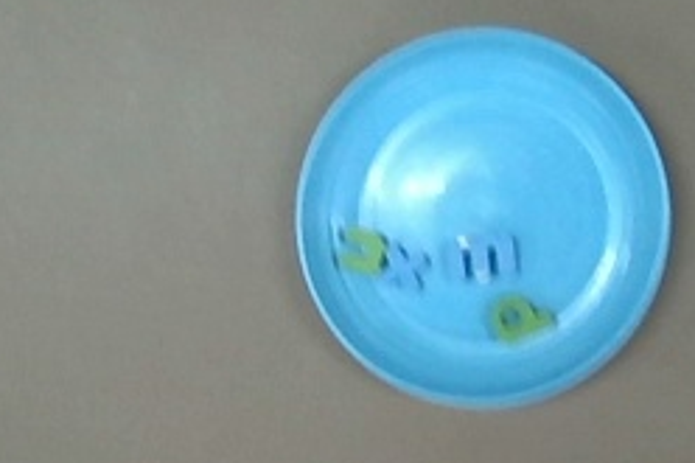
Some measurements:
Teleop here, how wide is the blue plate so I can set the jaws? Give it in centimetres. 20.0 centimetres.
Range to the blue plate? Give it in centimetres. 60.2 centimetres.
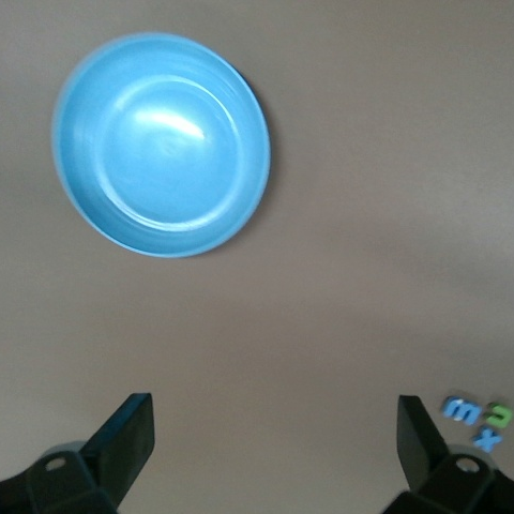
Range to the blue plate? Give it in centimetres. 40.0 centimetres.
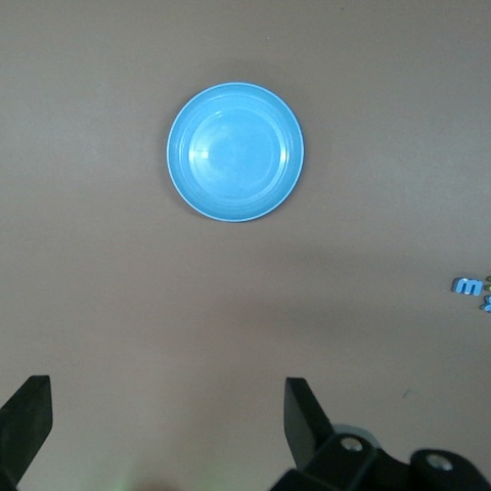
Range to the blue plate? Give it in centimetres. 59.7 centimetres.
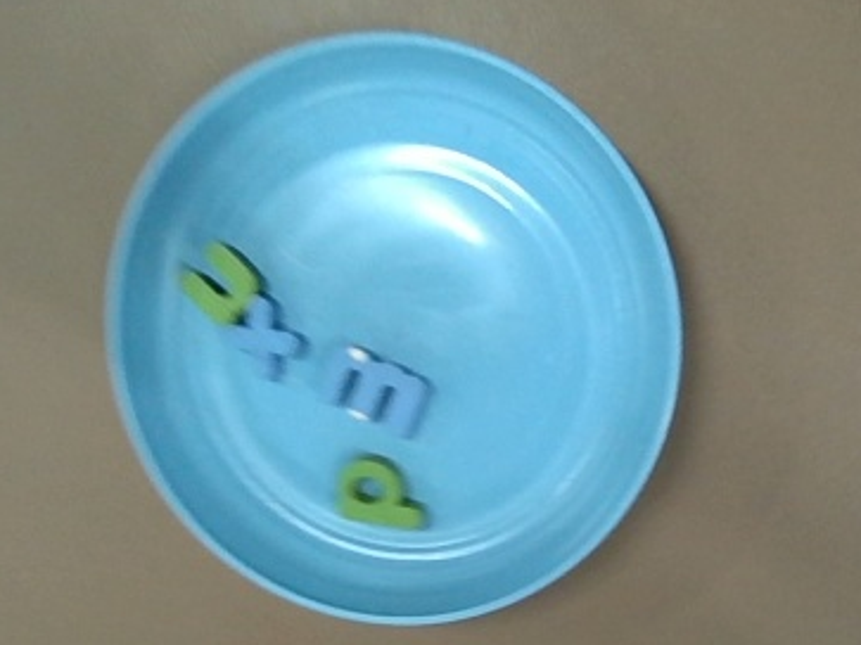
Range to the blue plate? Give it in centimetres. 33.2 centimetres.
